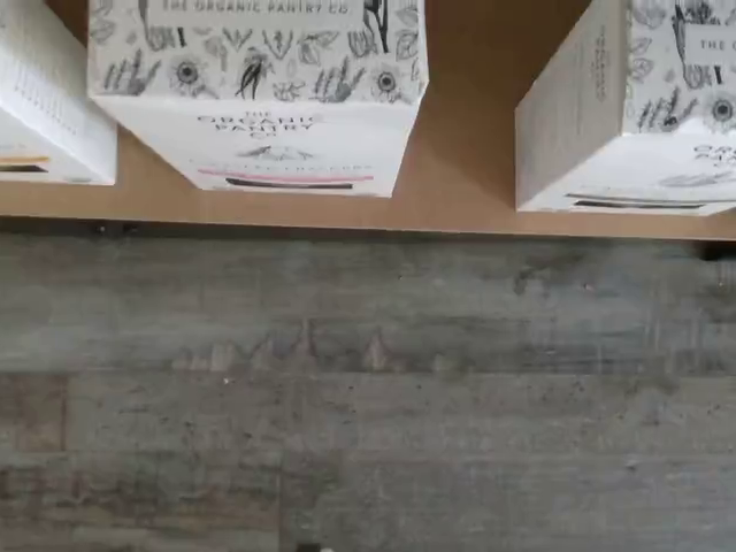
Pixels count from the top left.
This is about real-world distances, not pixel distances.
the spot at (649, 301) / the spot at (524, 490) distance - 163 mm
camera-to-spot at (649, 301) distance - 506 mm
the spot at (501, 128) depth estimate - 437 mm
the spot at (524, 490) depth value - 490 mm
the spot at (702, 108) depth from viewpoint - 251 mm
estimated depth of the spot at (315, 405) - 490 mm
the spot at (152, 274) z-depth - 493 mm
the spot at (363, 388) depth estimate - 492 mm
